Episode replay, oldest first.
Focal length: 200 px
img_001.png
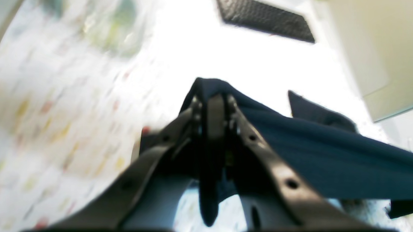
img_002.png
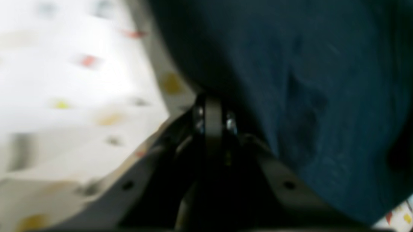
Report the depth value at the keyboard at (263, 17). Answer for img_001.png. That's 63.3 centimetres.
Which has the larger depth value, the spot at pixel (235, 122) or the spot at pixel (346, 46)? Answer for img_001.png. Farther: the spot at pixel (346, 46)
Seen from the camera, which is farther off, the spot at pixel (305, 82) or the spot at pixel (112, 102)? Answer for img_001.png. Looks like the spot at pixel (305, 82).
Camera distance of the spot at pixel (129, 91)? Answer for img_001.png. Roughly 35.4 centimetres.
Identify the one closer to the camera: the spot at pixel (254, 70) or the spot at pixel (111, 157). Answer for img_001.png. It's the spot at pixel (111, 157).
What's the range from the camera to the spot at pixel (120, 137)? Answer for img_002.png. I'd say 9.8 centimetres.
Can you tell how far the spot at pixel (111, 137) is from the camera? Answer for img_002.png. Close to 9.6 centimetres.
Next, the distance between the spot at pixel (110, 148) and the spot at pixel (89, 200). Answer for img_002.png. My estimate is 2.4 centimetres.
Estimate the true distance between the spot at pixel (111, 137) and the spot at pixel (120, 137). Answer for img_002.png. It's about 0.4 centimetres.
